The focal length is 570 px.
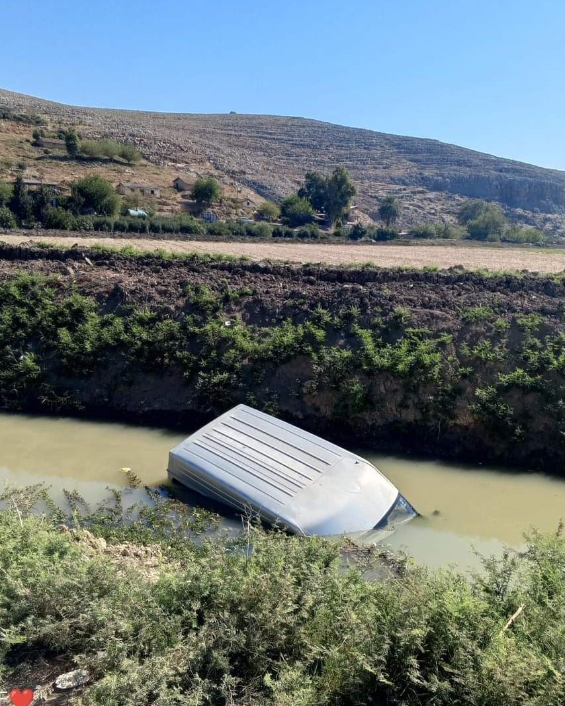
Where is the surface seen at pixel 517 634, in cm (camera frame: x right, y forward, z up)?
(210, 515, -251)

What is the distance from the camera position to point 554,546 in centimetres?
668

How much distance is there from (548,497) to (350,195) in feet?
182

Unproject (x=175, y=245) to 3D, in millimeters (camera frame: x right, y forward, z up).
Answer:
(-5454, 29184, 5537)

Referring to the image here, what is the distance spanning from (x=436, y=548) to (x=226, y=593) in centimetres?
461

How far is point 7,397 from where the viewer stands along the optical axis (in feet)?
49.8

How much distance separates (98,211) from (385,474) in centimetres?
4128

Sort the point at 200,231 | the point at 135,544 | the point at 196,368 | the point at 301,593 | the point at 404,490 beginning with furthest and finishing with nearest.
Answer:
the point at 200,231, the point at 196,368, the point at 404,490, the point at 135,544, the point at 301,593

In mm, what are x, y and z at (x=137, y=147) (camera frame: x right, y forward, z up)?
(-18989, 74348, 26896)

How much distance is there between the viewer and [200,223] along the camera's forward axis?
41.8 m

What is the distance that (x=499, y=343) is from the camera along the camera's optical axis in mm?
13687

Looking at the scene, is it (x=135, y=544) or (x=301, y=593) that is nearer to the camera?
(x=301, y=593)

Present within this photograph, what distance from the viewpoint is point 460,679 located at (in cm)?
444

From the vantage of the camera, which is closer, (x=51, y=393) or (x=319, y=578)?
(x=319, y=578)

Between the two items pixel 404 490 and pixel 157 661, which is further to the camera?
pixel 404 490

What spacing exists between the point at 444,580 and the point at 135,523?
205 inches

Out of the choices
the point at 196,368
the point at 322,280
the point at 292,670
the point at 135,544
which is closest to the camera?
the point at 292,670

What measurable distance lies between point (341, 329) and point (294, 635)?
10296 millimetres

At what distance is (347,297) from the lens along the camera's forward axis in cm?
1584

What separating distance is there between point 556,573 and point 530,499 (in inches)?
192

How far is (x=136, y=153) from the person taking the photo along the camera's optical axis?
2723 inches

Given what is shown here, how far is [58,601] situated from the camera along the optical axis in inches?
222

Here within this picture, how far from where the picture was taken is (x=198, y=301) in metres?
16.3
